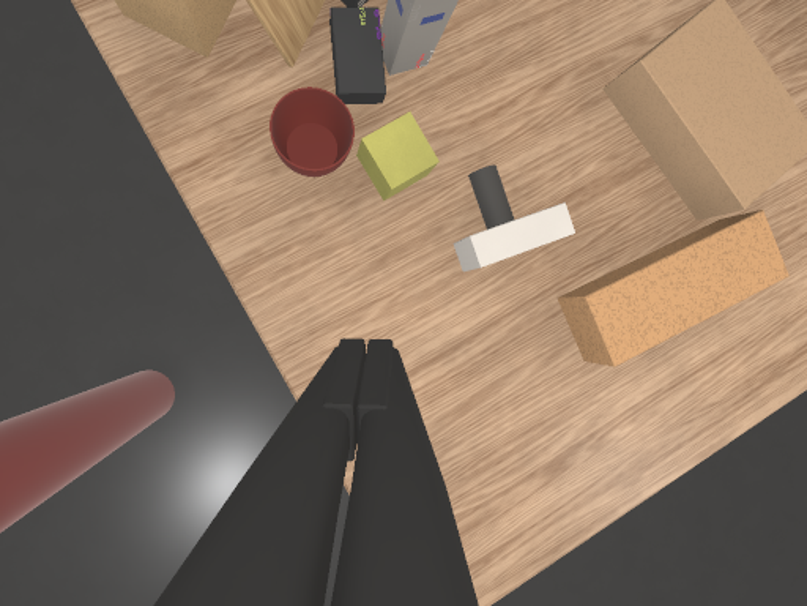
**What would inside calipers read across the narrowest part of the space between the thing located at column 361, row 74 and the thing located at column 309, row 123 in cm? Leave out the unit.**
1.1

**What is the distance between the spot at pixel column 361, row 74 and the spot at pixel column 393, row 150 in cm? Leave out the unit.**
5.7

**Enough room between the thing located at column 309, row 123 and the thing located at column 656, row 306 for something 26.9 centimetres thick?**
No

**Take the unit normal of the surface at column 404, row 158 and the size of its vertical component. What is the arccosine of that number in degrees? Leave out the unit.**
0

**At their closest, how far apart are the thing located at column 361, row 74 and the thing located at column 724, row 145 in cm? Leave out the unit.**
16.3

